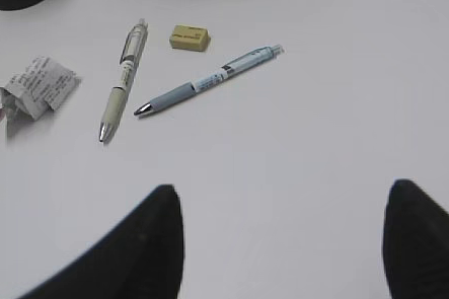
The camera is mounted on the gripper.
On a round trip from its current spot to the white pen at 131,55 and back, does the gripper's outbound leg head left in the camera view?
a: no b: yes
b
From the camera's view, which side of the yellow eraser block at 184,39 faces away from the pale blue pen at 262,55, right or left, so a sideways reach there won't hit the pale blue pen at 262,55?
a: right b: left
b
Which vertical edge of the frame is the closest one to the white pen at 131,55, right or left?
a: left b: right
a
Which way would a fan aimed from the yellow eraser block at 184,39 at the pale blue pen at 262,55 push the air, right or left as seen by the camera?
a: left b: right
b
